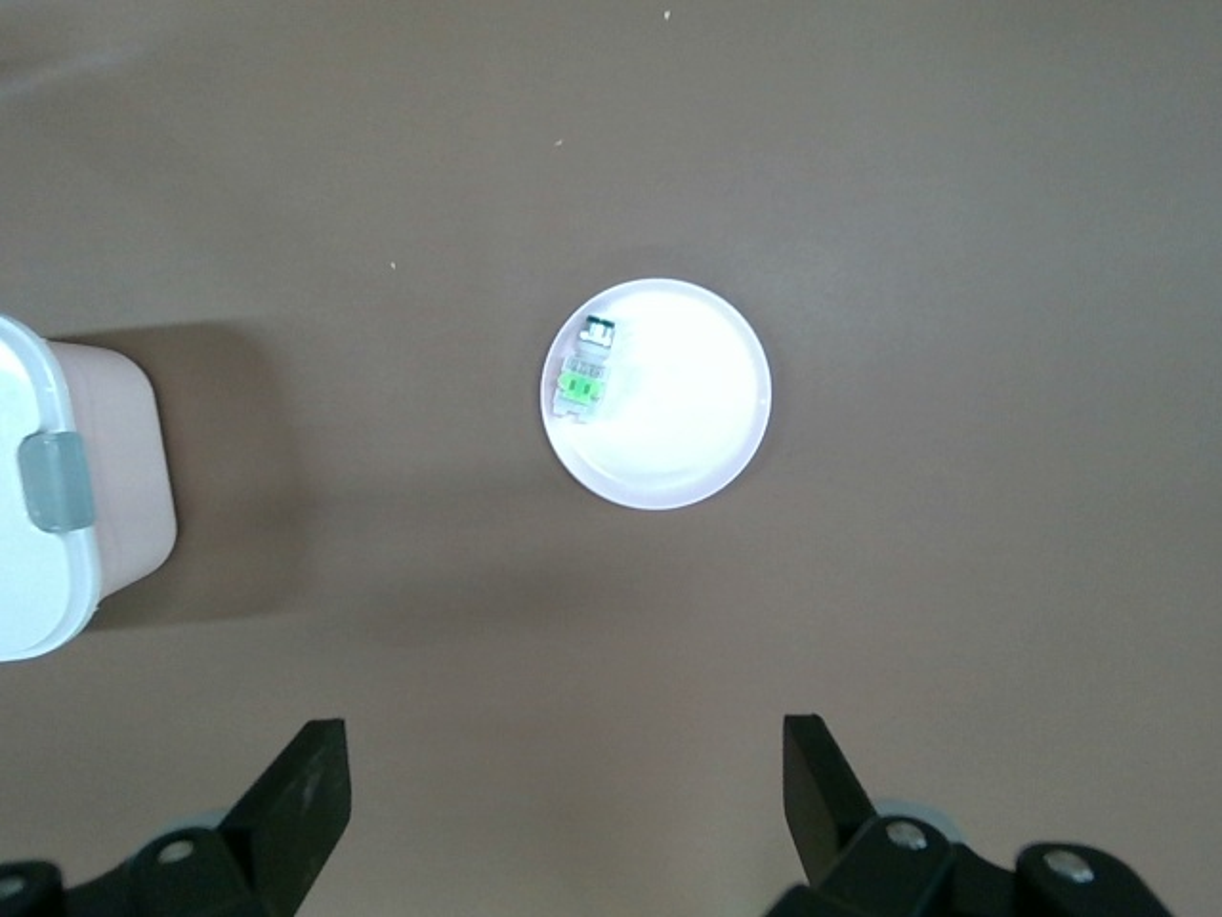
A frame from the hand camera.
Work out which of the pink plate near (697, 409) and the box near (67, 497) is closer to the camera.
the box
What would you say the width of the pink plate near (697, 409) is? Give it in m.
approx. 0.187 m
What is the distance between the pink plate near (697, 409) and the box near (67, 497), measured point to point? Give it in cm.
approx. 45.2 cm
